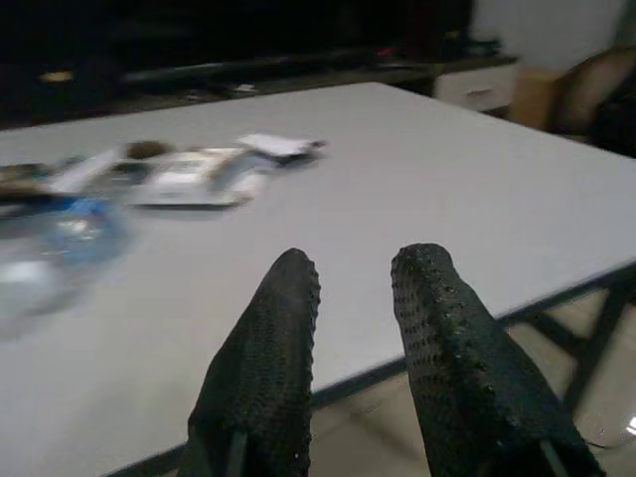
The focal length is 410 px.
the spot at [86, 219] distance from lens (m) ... 0.313
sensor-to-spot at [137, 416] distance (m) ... 0.198
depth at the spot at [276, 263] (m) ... 0.094
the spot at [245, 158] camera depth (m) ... 0.458
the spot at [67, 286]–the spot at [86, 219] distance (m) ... 0.056
